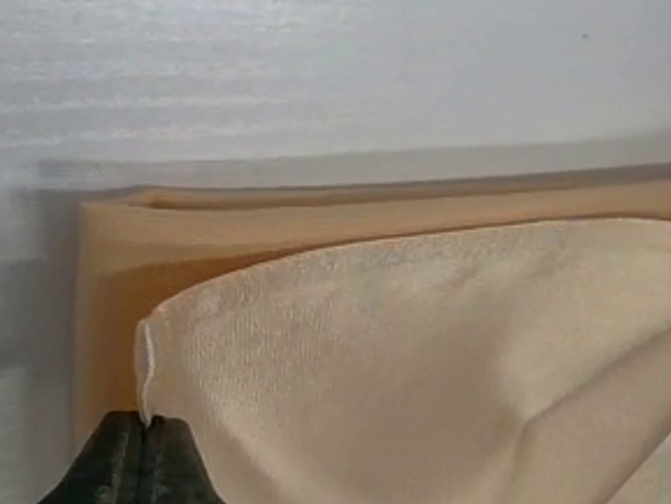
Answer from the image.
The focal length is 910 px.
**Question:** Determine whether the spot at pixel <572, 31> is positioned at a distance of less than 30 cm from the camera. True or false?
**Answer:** True.

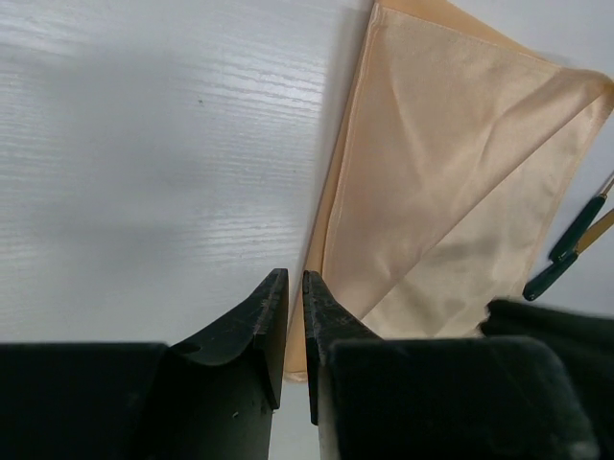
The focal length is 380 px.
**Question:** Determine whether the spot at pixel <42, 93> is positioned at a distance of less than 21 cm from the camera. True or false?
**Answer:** True.

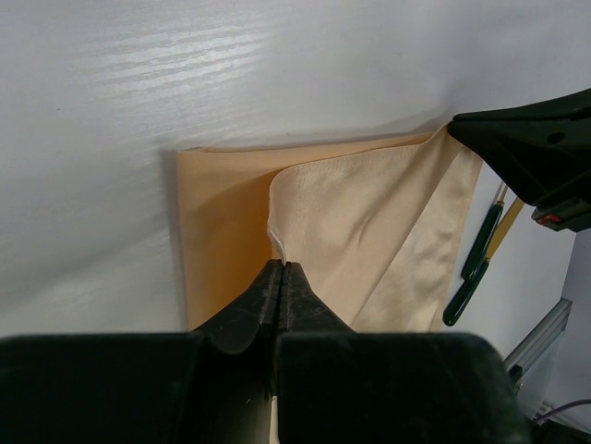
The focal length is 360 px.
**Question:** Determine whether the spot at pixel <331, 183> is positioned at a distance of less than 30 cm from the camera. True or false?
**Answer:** True.

